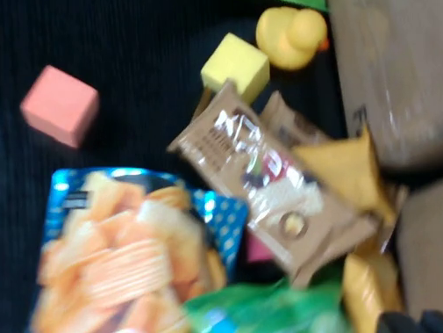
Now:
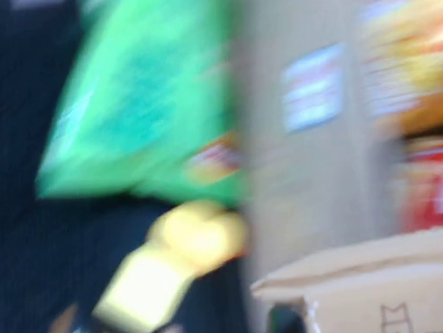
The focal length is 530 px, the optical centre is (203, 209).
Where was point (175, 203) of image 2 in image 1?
[267, 5]
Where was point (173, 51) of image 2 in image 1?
out of view
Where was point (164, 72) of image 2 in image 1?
out of view
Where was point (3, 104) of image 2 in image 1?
out of view
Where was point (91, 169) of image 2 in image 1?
out of view
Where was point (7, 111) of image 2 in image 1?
out of view
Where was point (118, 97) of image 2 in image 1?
out of view
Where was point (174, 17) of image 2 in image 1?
out of view
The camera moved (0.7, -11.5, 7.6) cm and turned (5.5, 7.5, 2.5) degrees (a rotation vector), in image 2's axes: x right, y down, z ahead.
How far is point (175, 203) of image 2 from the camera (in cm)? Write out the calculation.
Match in image 1: (267, 5)
Lens distortion: small
With the camera's turn undone = (267, 5) rotated by (-5.5, -7.5, -2.5) degrees = (189, 62)
Shift in y = 62 - 203 = -141 px
Pixels from centre = 62 - 209 = -147 px
Depth = (focal length × move down - pixels from centre × move ahead) / shift = (530 × (-11.5) - (-147) × 7.6) / (-141) = (-6095 - (-1117.2)) / (-141) = -4977.8 / (-141) = 35.3 cm
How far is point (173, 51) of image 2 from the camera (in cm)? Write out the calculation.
Match in image 1: out of view, so can't triangulate
Estimated depth ≈ 32.4 cm
